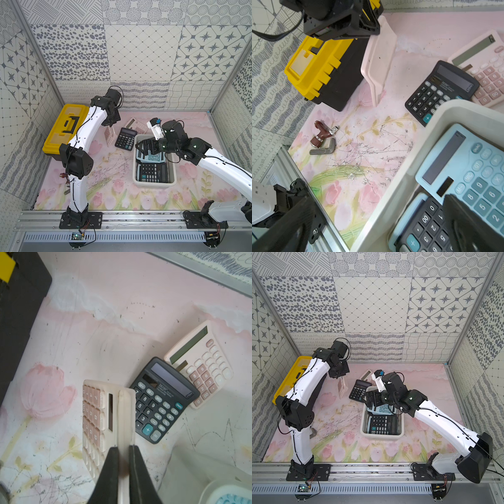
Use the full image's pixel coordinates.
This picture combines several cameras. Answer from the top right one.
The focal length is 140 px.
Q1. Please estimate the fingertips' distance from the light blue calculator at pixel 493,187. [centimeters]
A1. 20 cm.

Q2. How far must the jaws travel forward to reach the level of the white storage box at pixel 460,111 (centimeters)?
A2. 14 cm.

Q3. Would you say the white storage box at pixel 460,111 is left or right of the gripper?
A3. Right.

